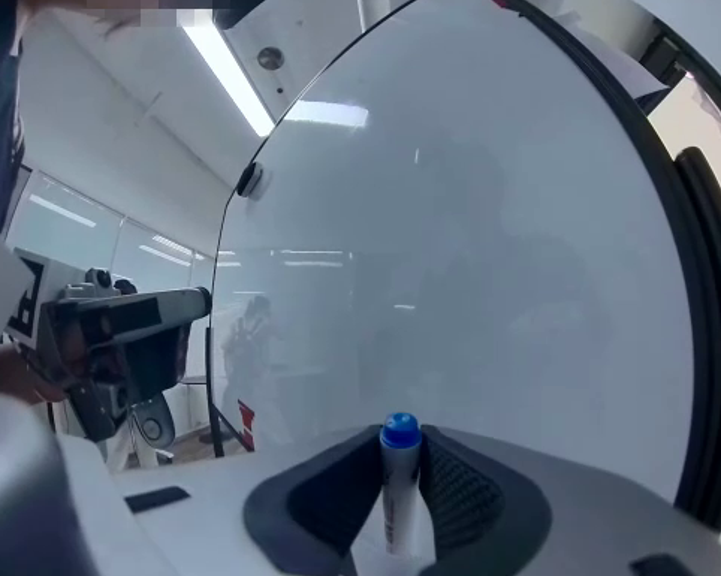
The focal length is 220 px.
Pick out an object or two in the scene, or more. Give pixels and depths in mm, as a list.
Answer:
- marker (400, 498): 82 mm
- whiteboard (488, 234): 133 mm

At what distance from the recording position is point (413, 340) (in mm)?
163

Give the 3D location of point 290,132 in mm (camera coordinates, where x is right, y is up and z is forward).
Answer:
(-174, 372, 497)

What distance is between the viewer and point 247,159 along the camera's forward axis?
2.640 m

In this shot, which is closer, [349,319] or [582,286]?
[582,286]

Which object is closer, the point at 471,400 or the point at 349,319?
the point at 471,400

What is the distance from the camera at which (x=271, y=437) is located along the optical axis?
1.090ft

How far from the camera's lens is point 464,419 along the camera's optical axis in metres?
0.122

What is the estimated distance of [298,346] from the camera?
290 mm

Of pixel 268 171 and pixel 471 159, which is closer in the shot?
pixel 471 159

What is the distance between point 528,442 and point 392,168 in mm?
251

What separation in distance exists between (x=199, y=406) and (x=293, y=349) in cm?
329.9

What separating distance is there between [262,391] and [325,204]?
328 millimetres

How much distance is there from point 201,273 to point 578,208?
3.518 metres

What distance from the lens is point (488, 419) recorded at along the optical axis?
110 mm

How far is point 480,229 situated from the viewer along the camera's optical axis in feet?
0.451

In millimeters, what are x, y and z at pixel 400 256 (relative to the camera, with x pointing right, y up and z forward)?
(32, 27, 186)

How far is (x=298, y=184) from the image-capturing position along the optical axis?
1.242 feet
